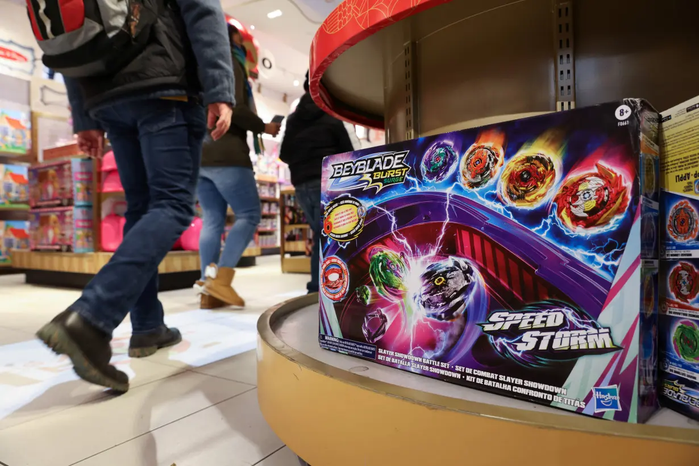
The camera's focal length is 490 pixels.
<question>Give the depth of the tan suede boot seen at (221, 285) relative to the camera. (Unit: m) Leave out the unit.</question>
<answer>2.30</answer>
